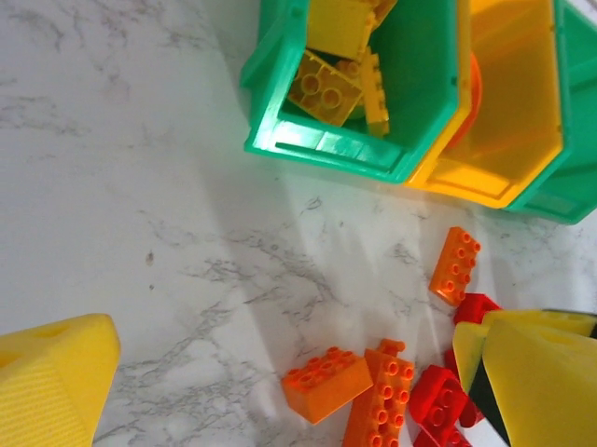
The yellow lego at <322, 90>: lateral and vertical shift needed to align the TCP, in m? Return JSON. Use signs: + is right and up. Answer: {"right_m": 0.012, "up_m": 0.030}
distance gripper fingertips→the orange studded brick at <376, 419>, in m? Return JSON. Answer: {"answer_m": 0.184}
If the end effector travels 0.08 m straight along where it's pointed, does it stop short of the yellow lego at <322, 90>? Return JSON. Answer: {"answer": true}
